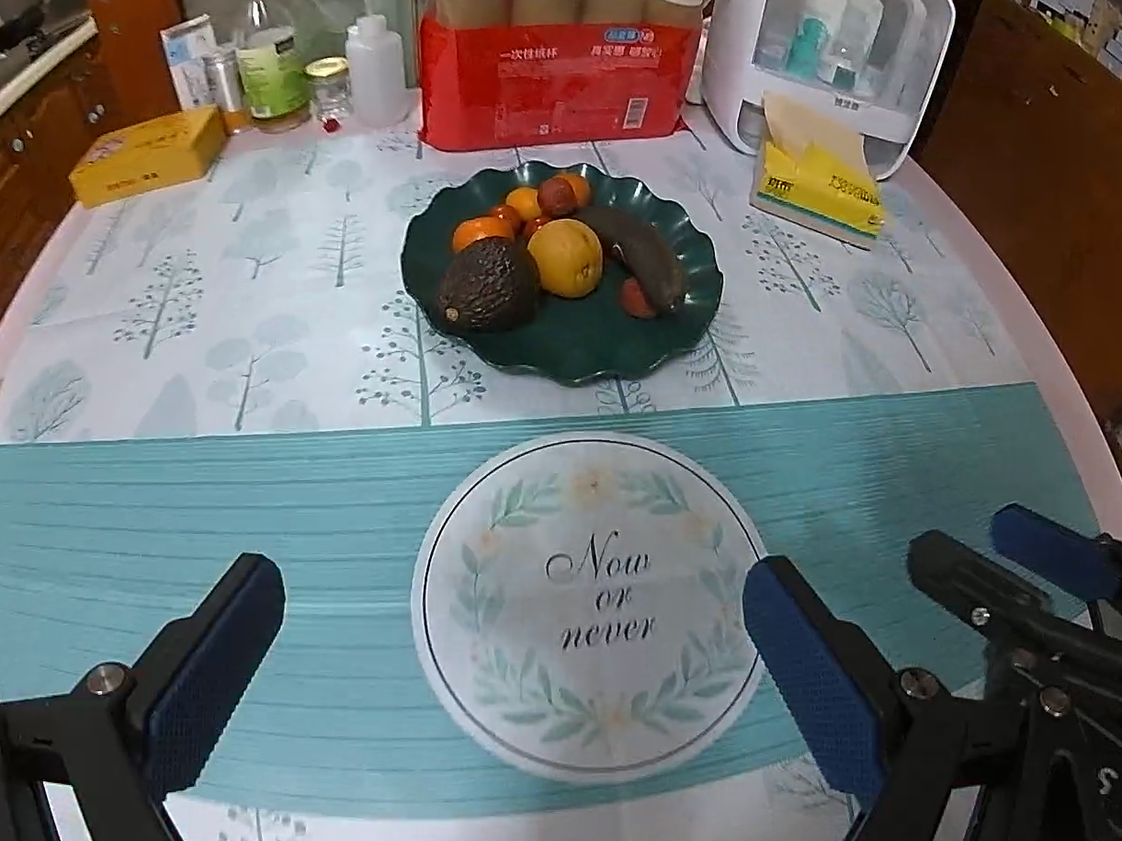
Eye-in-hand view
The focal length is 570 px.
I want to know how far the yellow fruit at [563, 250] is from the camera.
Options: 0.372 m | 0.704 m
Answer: 0.372 m
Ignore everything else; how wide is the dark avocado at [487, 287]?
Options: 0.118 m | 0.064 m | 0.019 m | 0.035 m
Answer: 0.064 m
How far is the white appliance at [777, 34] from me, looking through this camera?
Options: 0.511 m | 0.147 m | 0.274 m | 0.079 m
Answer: 0.511 m
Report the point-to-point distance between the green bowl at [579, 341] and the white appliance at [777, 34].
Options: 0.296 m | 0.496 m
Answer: 0.496 m
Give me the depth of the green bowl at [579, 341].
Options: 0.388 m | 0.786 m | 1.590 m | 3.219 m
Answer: 0.388 m
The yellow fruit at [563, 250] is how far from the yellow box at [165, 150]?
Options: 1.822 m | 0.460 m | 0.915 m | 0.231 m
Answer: 0.460 m
